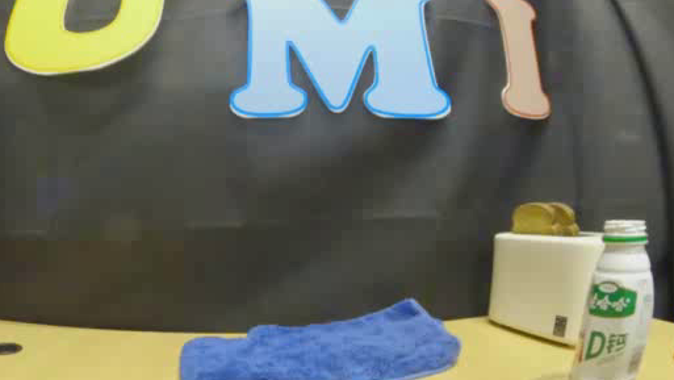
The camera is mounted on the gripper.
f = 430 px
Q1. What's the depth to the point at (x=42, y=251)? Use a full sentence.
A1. The z-distance from the camera to the point at (x=42, y=251) is 48.1 cm.

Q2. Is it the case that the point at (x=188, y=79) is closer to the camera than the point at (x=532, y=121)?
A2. yes

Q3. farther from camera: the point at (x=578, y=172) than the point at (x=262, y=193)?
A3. yes

